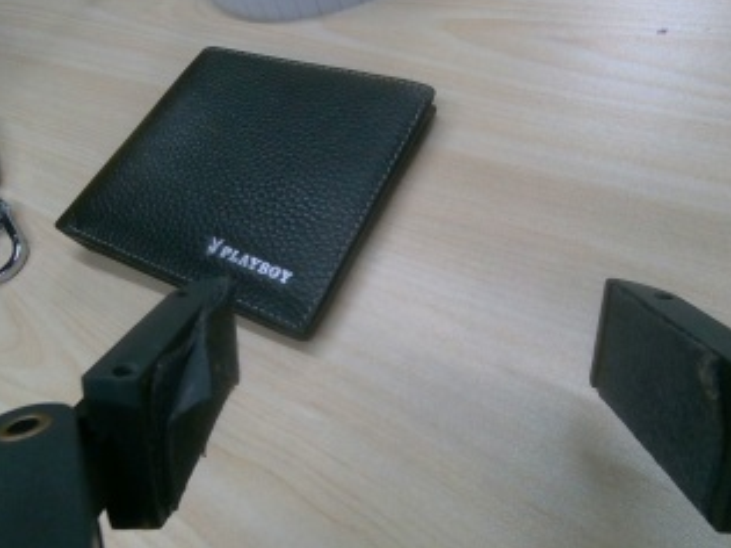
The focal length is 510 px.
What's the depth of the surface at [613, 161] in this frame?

6.1in

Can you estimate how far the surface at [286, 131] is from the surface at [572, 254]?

4.2in

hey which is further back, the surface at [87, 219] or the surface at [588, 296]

the surface at [87, 219]

